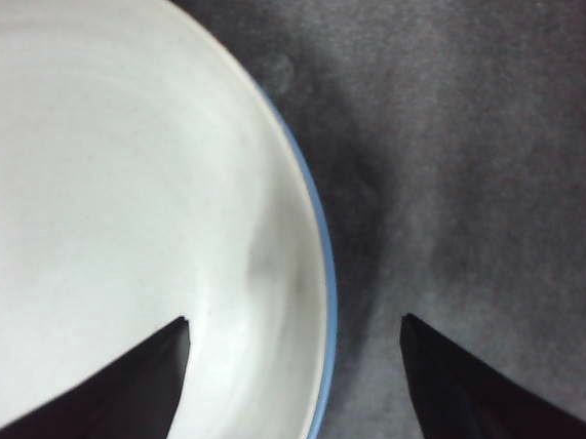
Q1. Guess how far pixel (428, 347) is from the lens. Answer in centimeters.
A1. About 10.1 cm from the camera.

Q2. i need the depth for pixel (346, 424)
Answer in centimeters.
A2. I'd estimate 14.9 cm.

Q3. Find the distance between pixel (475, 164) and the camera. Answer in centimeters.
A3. About 14.1 cm from the camera.

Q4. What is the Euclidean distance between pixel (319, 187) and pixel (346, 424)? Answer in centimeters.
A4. Looks like 7.7 cm.

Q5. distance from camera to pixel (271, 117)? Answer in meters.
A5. The camera is 0.129 m from pixel (271, 117).

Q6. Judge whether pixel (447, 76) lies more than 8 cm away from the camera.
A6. yes

